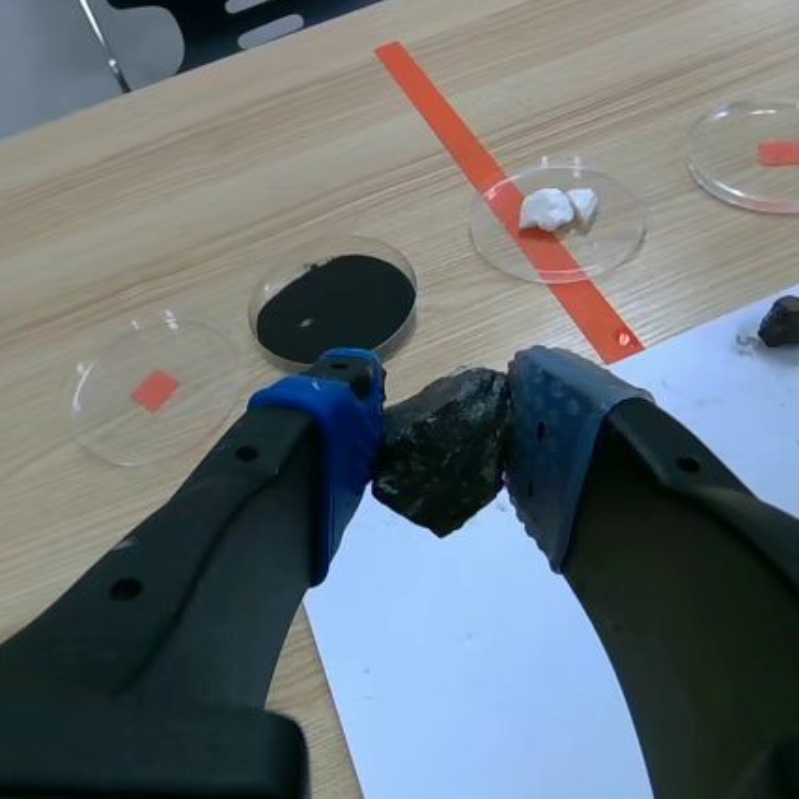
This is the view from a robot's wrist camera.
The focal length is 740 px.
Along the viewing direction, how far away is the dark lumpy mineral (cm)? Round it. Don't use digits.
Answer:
Fourteen centimetres.
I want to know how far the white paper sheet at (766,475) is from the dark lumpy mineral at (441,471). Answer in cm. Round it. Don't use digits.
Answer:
Twenty-one centimetres.
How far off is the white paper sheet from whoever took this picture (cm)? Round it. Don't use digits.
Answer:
Twenty-nine centimetres.
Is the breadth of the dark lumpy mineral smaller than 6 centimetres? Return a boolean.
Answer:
True
